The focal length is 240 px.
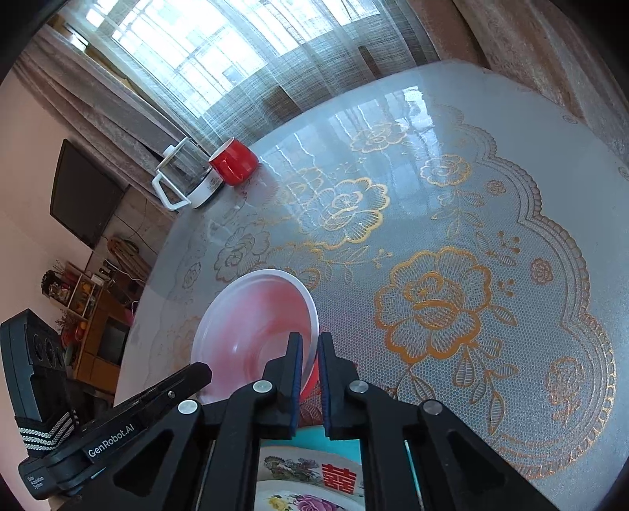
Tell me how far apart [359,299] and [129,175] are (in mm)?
1280

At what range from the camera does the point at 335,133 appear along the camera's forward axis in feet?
1.25

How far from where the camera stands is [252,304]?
19.3cm

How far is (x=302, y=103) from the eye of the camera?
743 mm

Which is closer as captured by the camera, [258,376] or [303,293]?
[303,293]

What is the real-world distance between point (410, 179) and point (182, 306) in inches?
14.58

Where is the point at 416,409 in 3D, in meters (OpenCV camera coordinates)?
(0.036, 0.046, 0.066)

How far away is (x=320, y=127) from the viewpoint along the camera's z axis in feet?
1.43

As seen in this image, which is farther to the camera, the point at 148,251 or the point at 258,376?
the point at 148,251

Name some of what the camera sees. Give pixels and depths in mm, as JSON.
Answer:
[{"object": "plate", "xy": [311, 472], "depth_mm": 101}]

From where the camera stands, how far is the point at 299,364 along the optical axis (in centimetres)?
9.6

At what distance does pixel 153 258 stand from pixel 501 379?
1.98 meters

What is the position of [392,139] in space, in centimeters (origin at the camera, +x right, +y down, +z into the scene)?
(11.4, -18.4, 28.0)

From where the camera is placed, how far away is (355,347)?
0.17 meters

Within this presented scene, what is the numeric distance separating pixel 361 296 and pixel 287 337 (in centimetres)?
6.8

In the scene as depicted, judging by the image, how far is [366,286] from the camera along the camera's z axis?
0.631 ft

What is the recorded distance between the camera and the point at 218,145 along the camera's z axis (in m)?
0.86
